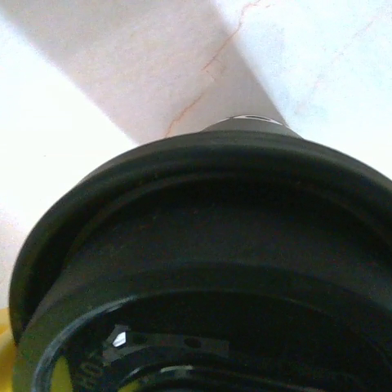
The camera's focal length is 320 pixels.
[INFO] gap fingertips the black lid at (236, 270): 5.7 centimetres
